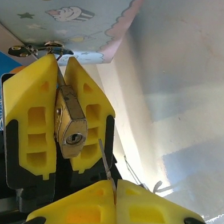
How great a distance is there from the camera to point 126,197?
7.6 cm

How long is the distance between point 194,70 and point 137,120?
0.206 meters

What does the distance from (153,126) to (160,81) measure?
8.1cm

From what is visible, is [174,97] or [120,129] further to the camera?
[120,129]

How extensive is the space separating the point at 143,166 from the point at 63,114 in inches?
13.74

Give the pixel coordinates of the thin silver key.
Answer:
[105, 160]

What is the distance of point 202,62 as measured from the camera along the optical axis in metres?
0.112

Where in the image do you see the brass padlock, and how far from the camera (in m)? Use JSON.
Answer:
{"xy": [70, 123], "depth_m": 0.102}

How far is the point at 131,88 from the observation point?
11.92 inches

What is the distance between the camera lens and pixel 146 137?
31.0 centimetres

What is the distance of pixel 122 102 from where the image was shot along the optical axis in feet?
1.369

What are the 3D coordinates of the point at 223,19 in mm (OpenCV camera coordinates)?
(44, -37, 88)

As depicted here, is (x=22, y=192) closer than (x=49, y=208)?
No

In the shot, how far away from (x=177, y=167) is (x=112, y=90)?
1.003ft

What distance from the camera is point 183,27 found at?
0.392 ft

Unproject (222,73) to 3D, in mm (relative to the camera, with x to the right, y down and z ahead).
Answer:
(49, -17, 99)

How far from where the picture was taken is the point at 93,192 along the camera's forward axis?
0.080 meters

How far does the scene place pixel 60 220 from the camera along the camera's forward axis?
0.063m

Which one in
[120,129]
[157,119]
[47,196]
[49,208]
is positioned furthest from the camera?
[120,129]
